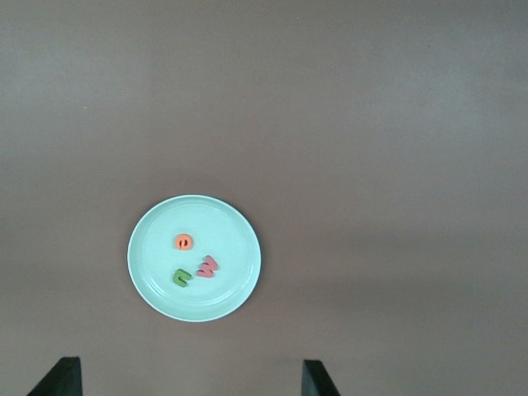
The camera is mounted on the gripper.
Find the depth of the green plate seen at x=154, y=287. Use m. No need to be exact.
Roughly 0.59m.

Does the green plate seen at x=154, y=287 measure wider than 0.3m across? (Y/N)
N.

